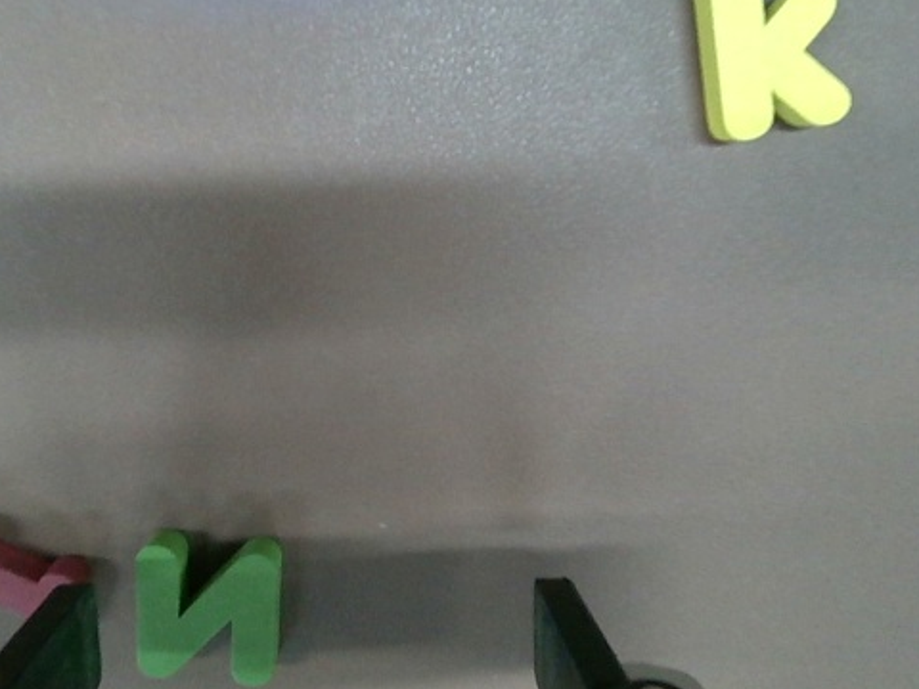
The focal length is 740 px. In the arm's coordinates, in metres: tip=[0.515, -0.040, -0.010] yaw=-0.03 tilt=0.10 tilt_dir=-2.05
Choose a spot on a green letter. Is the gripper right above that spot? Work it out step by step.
Green letter: at (209, 607)
Spot straight below the gripper: (316, 594)
Gap right in the picture ~ -0.021 m
Gap up in the picture ~ 0.003 m
Picture right, in the arm's axes = (cos(yaw), sin(yaw)) = (cos(-0.03), sin(-0.03)) = (1.000, -0.030)
Picture up, in the arm's axes = (-sin(yaw), cos(yaw)) = (0.030, 1.000)
Move = gap right * picture right + gap up * picture up = -0.021 * (1.000, -0.030) + 0.003 * (0.030, 1.000) = (-0.021, 0.004) m
Goal = tip + move = (0.515, -0.040) + (-0.021, 0.004) = (0.494, -0.036) m
Distance to move = sqrt((-0.021)**2 + 0.004**2) = 0.021 m
Lined up (within 0.02 m)? 0.021 >= 0.02, so no
